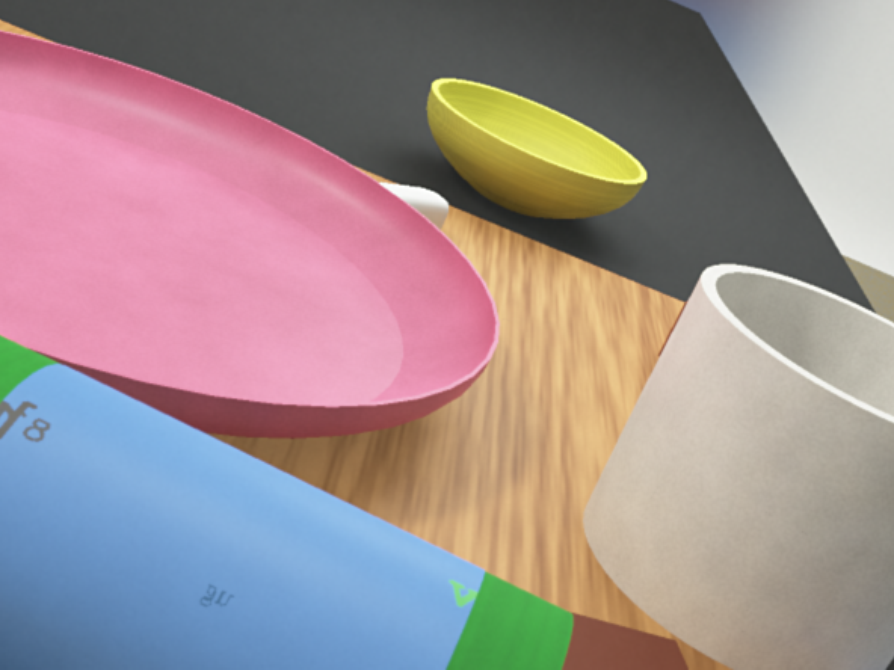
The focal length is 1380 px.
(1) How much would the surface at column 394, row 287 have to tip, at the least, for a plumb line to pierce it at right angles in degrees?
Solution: 22
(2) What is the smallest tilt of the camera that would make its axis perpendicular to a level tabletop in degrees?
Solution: 69
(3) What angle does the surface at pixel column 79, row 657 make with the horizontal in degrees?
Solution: 79
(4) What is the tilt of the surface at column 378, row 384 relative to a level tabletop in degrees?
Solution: 1
